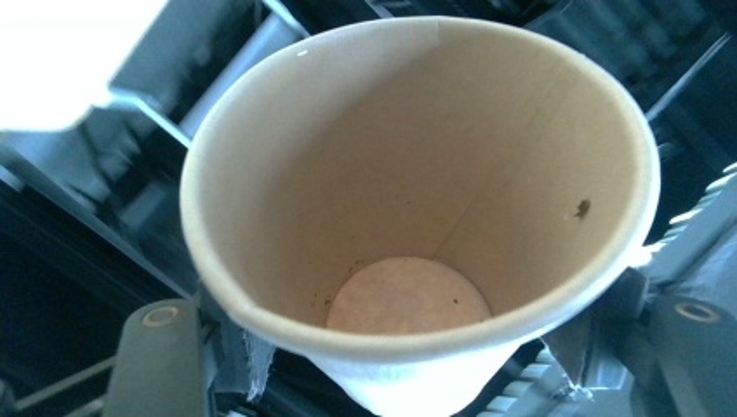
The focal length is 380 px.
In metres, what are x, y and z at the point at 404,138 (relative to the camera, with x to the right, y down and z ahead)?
(0.011, -0.021, 0.115)

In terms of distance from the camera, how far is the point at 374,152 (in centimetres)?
11.9

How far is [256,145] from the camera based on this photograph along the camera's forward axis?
84 mm

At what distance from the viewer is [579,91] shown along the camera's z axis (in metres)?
0.074

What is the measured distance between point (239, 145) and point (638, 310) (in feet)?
0.275

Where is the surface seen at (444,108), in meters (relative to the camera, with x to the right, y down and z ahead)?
(0.021, -0.027, 0.102)

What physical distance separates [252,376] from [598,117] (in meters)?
0.083

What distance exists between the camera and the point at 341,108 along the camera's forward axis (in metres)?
0.098

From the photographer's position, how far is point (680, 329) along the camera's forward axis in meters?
0.061

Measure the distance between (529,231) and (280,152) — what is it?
0.215ft

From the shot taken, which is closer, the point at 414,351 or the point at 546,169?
the point at 414,351

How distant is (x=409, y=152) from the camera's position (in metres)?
0.119

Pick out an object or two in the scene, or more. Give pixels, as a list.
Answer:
- paper cup [418, 216]

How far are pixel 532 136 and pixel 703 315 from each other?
0.047 m

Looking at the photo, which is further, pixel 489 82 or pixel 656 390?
pixel 489 82

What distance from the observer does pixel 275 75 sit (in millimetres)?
82

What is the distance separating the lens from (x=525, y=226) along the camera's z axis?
0.098 m

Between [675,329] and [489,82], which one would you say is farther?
[489,82]
